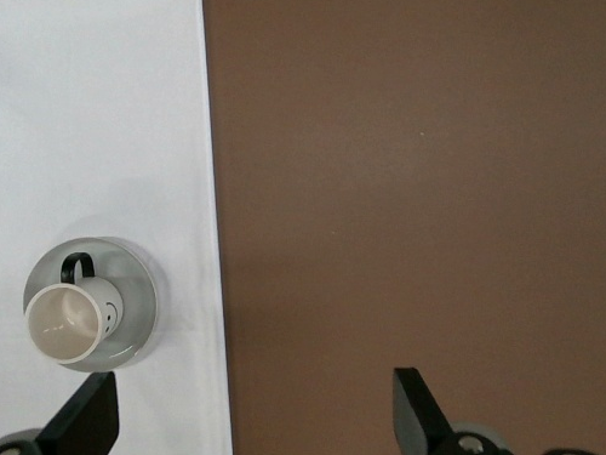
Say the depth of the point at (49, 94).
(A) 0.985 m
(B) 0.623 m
(B) 0.623 m
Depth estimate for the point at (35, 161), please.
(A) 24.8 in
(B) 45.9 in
(A) 24.8 in
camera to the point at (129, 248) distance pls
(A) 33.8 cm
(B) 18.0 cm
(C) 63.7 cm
(C) 63.7 cm
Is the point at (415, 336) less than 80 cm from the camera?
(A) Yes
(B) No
(A) Yes
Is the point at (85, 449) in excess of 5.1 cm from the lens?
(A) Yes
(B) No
(A) Yes
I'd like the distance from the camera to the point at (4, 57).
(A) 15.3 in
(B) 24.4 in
(B) 24.4 in
